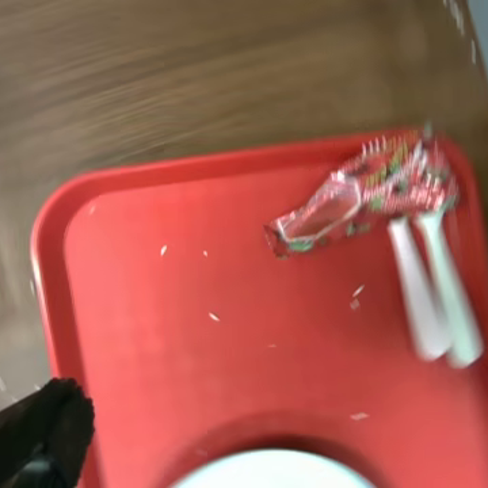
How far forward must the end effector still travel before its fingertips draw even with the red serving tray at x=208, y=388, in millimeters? 155 millimeters
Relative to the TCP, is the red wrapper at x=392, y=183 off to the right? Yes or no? yes
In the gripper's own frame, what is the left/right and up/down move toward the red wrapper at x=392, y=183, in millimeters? right 67 millimeters, down 23 millimeters
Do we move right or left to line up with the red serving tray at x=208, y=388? left
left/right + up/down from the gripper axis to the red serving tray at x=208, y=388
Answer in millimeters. left 59 millimeters, down 147 millimeters
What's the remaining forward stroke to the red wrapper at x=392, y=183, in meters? 0.219 meters
